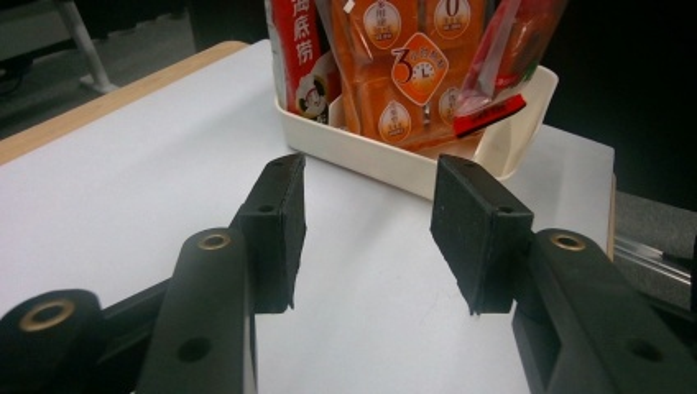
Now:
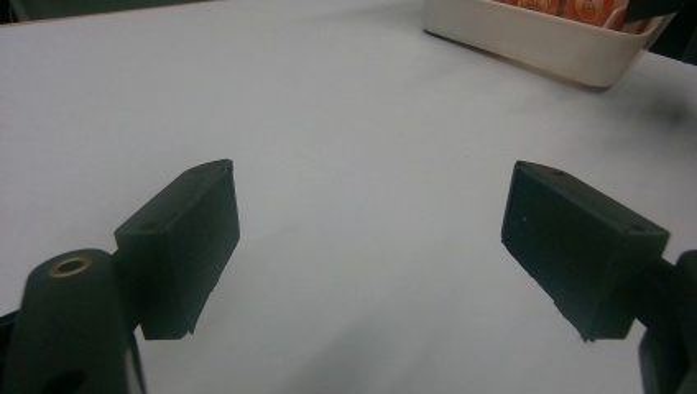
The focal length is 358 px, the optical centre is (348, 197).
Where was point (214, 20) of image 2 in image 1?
[18, 203]
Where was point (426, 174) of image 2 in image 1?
out of view
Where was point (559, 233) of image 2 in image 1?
on the gripper
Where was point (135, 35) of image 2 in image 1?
out of view
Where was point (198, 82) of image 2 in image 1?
out of view
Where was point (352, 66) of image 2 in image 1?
hidden
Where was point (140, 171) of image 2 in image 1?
out of view
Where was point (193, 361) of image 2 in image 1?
out of view
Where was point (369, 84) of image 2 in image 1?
hidden
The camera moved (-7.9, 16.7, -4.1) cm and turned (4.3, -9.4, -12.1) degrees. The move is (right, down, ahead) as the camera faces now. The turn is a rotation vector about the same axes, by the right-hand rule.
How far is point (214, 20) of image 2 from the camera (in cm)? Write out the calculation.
In image 1: (18, 203)
Lens distortion: small
Without the rotation = (18, 203) rotated by (-4.3, 9.4, 12.1) degrees = (116, 172)
Disparity in y = 172 − 20 = 152 px
Pixels from centre = 172 − 197 = -25 px
Depth = (focal length × move down − pixels from centre × move ahead) ÷ disparity = (358 × 16.7 − (-25) × (-4.1)) ÷ 152 = (5978.6 − 102.5) ÷ 152 = 5876.1 ÷ 152 = 38.7 cm
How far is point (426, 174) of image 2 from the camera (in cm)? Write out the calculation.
In image 1: out of view, so can't triangulate
Estimated depth ≈ 21.7 cm
